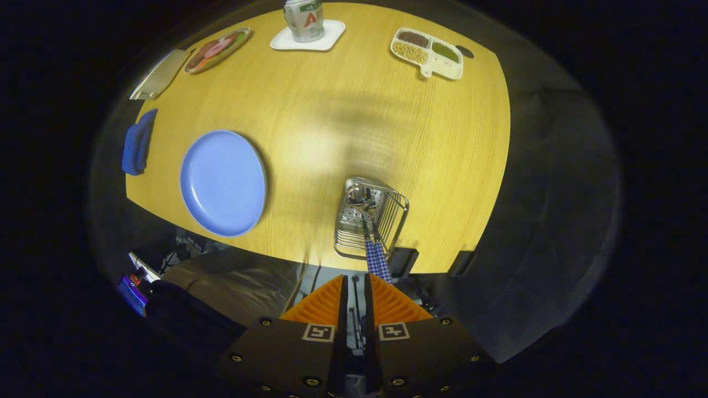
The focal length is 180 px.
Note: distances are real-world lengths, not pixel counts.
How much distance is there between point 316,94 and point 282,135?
0.100 meters

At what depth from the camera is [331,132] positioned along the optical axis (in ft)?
0.877

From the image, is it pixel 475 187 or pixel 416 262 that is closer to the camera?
pixel 475 187

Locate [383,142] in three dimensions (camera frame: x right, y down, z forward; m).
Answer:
(0.041, -0.121, 0.279)

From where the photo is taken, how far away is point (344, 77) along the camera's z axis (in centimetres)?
23.6

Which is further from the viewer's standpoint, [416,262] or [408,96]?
[416,262]

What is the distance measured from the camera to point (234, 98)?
0.729 feet

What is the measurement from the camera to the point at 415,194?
12.31 inches

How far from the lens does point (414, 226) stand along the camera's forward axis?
33.5 cm

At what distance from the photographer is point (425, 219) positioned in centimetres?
33.2

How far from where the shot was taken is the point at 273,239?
316 millimetres

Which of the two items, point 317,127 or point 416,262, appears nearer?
point 317,127

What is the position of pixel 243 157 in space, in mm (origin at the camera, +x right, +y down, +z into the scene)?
(-195, -96, 254)

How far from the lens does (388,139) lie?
27.8cm

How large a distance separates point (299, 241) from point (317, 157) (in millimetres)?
179

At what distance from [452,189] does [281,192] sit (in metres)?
0.313

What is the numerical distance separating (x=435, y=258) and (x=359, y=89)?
0.423 m
